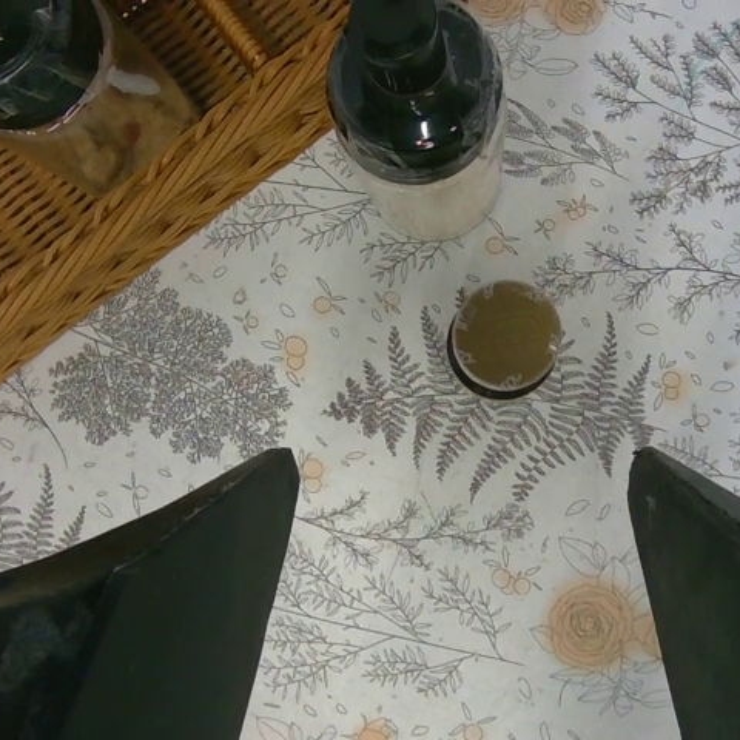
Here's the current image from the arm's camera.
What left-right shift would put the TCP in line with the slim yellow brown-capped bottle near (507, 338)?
Right: 1.2 centimeters.
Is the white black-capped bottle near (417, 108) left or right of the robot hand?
Left.
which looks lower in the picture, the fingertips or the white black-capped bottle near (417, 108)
The fingertips.
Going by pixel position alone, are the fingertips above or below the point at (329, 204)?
Below.
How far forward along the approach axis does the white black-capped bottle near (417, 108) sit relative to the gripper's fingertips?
About 11.4 centimeters.
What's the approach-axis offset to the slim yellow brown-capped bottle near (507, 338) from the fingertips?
About 3.4 centimeters.
